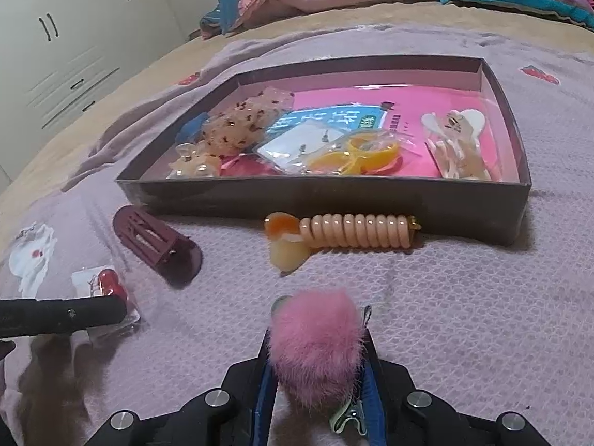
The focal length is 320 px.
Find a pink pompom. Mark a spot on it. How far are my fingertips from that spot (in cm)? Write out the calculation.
Where the fingertips would meet: pixel (320, 347), depth ≈ 12.9 cm
Pink pompom: pixel (315, 348), depth ≈ 9.4 cm
Ahead = object depth - fingertip depth = 9.4 - 12.9 = -3.5 cm
Right of the fingertips ≈ -0.2 cm
Down from the fingertips ≈ -1.0 cm
Straight-line distance = √(ahead² + right² + down²) = √((-3.5)² + (-0.2)² + (-1.0)²) = 3.6 cm
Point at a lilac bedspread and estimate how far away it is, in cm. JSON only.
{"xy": [533, 311], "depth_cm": 12.0}
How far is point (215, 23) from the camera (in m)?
1.158
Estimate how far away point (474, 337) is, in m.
0.123
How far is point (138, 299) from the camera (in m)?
0.187
